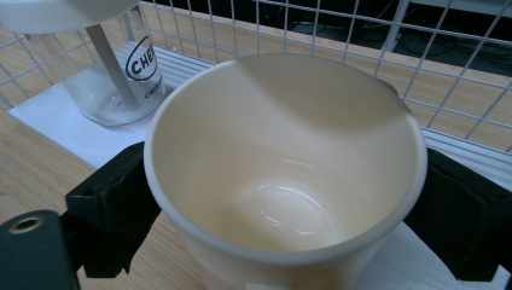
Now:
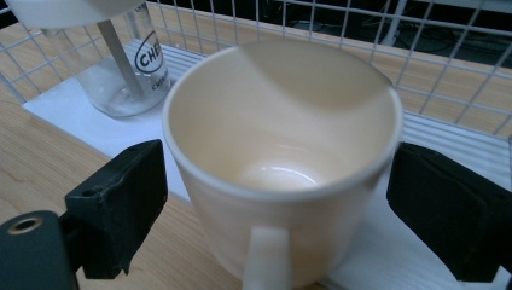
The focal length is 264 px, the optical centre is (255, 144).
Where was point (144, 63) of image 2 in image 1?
[136, 70]
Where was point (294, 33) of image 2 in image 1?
[296, 39]
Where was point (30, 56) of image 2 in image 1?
[21, 57]
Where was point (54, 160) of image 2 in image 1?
[41, 170]
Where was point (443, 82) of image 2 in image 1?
[451, 92]
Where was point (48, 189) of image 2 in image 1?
[32, 202]
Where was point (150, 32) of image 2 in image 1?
[144, 36]
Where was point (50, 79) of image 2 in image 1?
[40, 82]
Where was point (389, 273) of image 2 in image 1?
out of view
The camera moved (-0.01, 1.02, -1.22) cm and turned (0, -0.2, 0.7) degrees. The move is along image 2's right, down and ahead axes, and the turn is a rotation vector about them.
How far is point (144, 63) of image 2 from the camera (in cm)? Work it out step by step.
Match in image 1: (136, 70)
Lens distortion: small
Without the rotation = (136, 70) rotated by (0, 0.2, -0.7) degrees = (136, 72)
Shift in y = 72 − 63 = 9 px, too small to triangulate
Depth ≈ 19.6 cm
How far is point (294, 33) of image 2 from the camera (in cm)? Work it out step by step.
Match in image 1: (296, 39)
Lens distortion: small
Without the rotation = (296, 39) rotated by (0, 0.2, -0.7) degrees = (296, 38)
Shift in y = 38 − 33 = 5 px, too small to triangulate
Depth ≈ 33.7 cm
